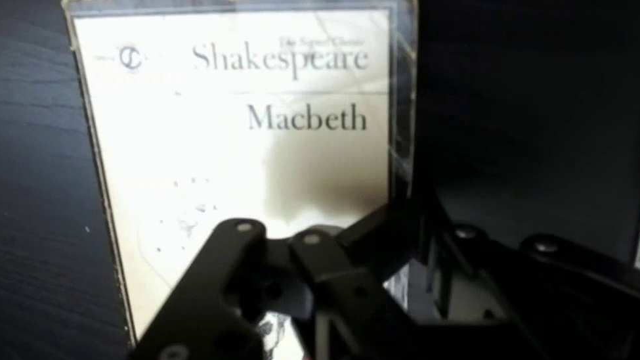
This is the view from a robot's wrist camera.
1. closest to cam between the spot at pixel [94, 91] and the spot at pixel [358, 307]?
the spot at pixel [358, 307]
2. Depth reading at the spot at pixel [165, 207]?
The depth is 173 mm.
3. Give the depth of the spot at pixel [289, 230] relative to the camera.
Its depth is about 169 mm.
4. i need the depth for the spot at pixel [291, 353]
116 mm or so.
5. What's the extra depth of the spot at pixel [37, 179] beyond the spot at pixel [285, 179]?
About 26 mm.
